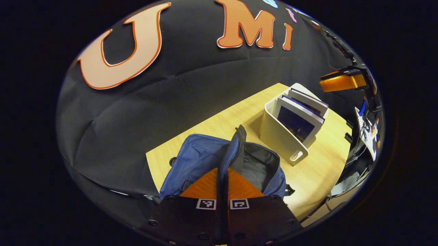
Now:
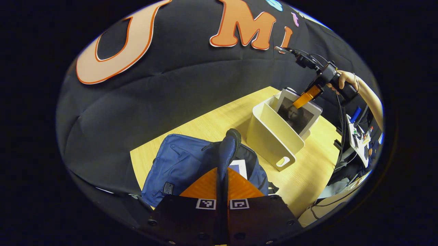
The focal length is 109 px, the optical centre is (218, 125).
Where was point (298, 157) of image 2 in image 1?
[310, 151]
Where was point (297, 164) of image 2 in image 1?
[310, 157]
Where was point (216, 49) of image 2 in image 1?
[224, 50]
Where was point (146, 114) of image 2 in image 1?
[161, 116]
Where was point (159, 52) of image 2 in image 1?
[170, 56]
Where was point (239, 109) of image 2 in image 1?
[250, 107]
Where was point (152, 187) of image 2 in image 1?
[171, 186]
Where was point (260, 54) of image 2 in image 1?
[265, 53]
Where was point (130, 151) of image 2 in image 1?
[146, 153]
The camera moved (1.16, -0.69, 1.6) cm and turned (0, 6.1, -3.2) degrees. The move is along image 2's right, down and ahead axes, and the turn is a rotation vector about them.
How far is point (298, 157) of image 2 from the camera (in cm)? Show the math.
Match in image 1: (310, 151)
Lens distortion: too large to triangulate
Depth ≈ 39.0 cm
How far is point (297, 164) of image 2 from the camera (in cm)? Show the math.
Match in image 1: (310, 157)
Lens distortion: too large to triangulate
Depth ≈ 36.7 cm
